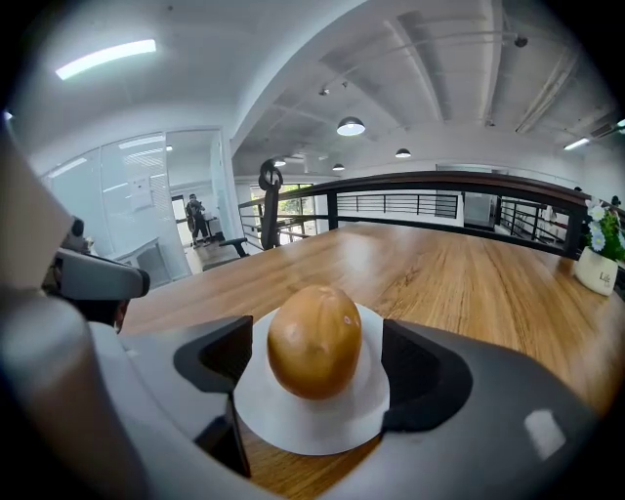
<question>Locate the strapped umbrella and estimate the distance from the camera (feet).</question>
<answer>not in frame</answer>
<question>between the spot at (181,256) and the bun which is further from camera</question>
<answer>the spot at (181,256)</answer>
